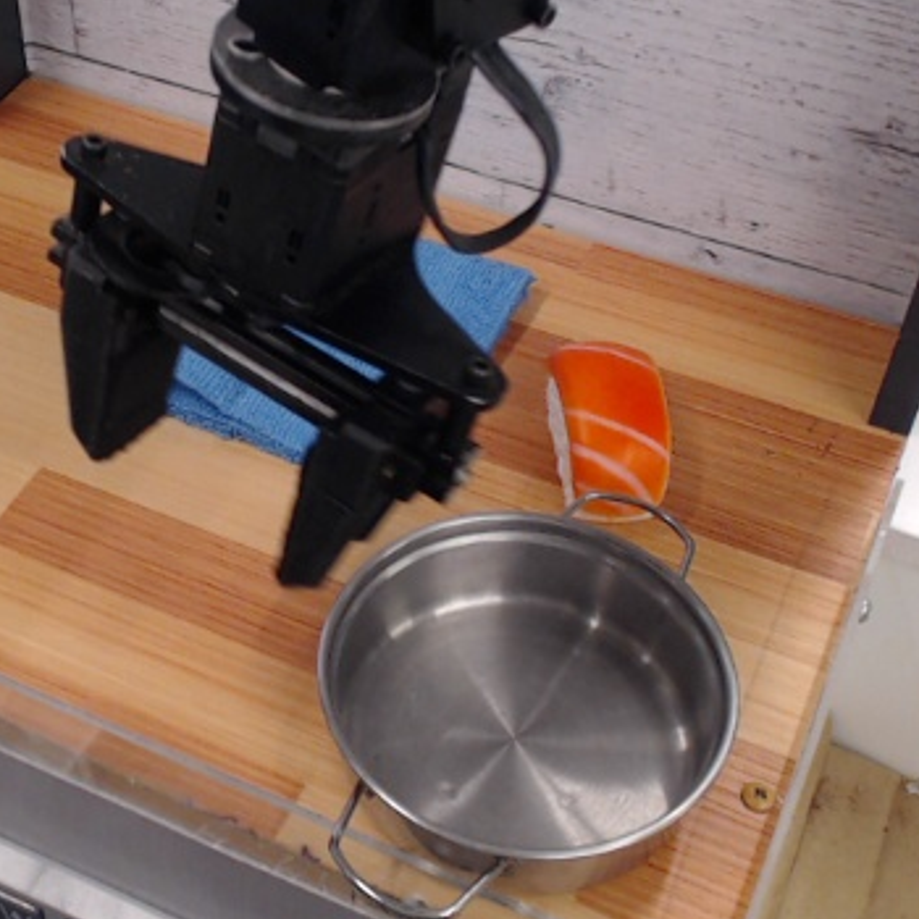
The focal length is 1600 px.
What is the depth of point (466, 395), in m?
0.29
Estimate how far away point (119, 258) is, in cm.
32.1
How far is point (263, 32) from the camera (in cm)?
27.2
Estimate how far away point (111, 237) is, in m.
0.32
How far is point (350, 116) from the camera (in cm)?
26.5
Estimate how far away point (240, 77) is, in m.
0.27
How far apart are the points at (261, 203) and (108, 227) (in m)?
0.05
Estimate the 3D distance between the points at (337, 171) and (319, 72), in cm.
1.8
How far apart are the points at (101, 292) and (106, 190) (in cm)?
2.0
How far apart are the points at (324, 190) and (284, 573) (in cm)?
8.9
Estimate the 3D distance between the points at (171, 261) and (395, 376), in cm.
5.6
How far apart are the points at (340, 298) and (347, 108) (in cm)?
4.7
